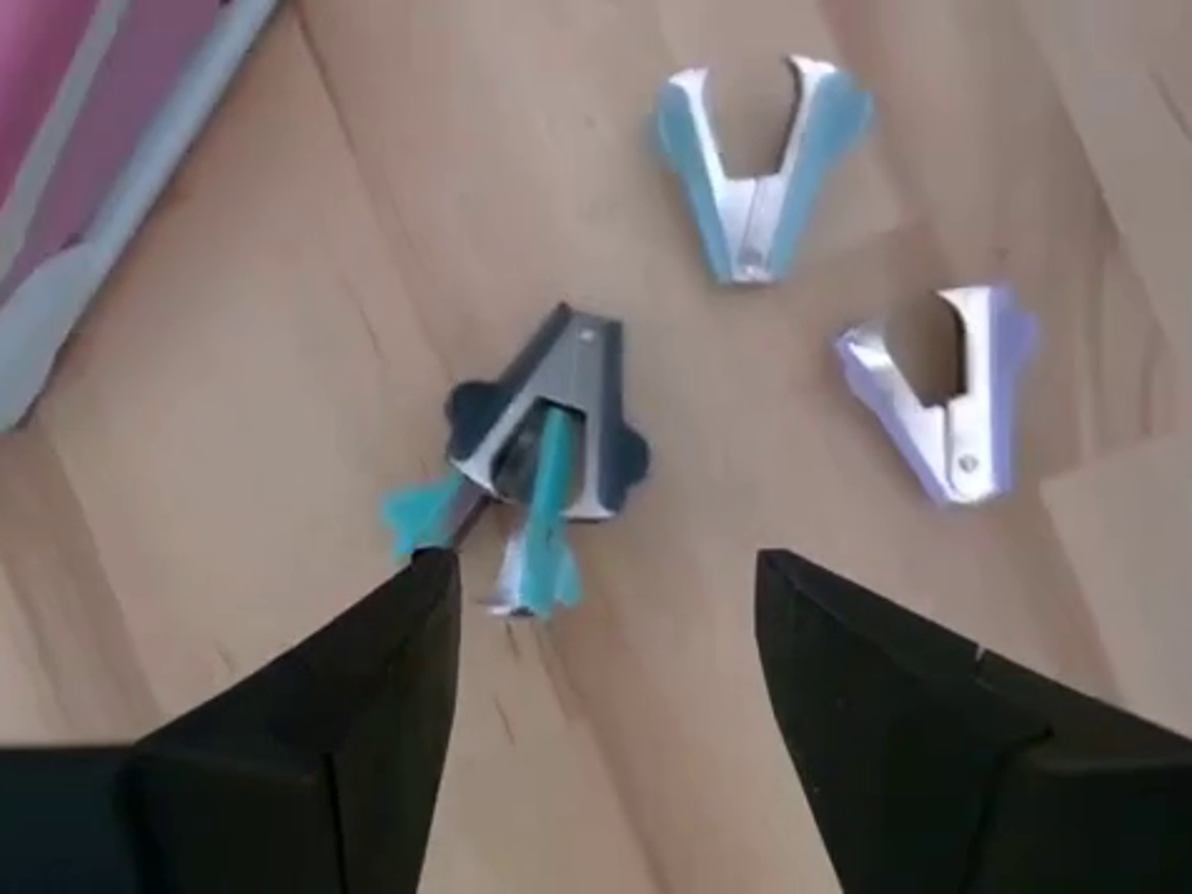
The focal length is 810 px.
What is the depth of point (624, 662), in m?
0.225
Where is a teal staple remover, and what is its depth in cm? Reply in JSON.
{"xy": [547, 454], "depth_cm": 20.2}
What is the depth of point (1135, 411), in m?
0.219
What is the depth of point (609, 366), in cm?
20.9
